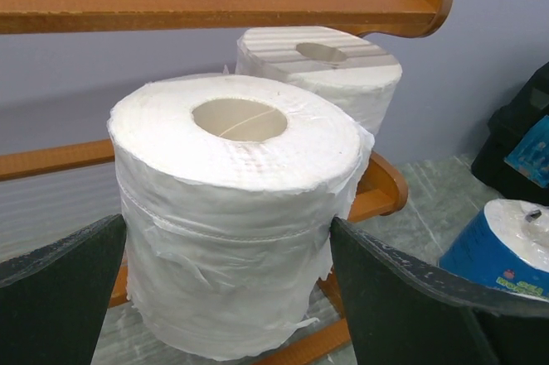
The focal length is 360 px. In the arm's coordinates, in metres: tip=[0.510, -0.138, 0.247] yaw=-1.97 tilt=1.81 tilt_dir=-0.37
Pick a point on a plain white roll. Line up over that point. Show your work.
Plain white roll: pixel (242, 153)
Going straight down, the gripper lands at: (225, 224)
Error right in the picture: about 0.001 m
Error up in the picture: about -0.005 m (measured parallel to the ground, though from here the point appears above the landing spot)
Picture right, in the arm's axes = (cos(yaw), sin(yaw)) = (cos(-1.97), sin(-1.97)) = (-0.389, -0.921)
Picture up, in the arm's axes = (-sin(yaw), cos(yaw)) = (0.921, -0.389)
Move = error right * picture right + error up * picture up = 0.001 * (-0.389, -0.921) + (-0.005) * (0.921, -0.389) = (-0.005, 0.001) m
Goal = tip + move = (0.510, -0.138) + (-0.005, 0.001) = (0.505, -0.137) m
Length of the move = sqrt((-0.005)^2 + 0.001^2) = 0.005 m
Lined up already (within 0.02 m)? 0.005 < 0.02, so yes
